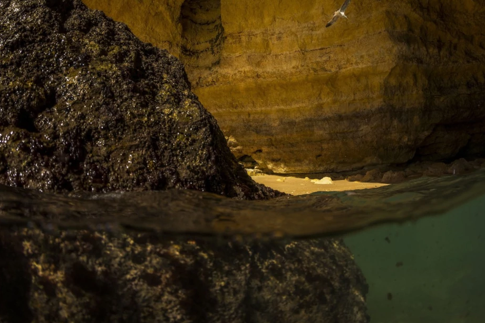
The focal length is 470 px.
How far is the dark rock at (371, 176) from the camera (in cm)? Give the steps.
Edges: (362, 178), (382, 176)
Physical span ≈ 29.1 cm
Span in the image = √((382 − 362)² + (178 − 176)²) = 20 px
Distance = focal length × physical span / span in the image = 470 × 29.1 / 20 = 683.9 cm
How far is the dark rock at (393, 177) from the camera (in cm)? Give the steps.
Edges: (382, 177), (405, 176)
Physical span ≈ 33.0 cm
Span in the image = √((405 − 382)² + (177 − 176)²) = 23 px
Distance = focal length × physical span / span in the image = 470 × 33.0 / 23 = 674.3 cm
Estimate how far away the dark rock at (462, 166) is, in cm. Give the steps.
Edges: (448, 171), (471, 163)
Physical span ≈ 35.2 cm
Span in the image = √((471 − 448)² + (171 − 163)²) = 24 px
Distance = focal length × physical span / span in the image = 470 × 35.2 / 24 = 689.3 cm
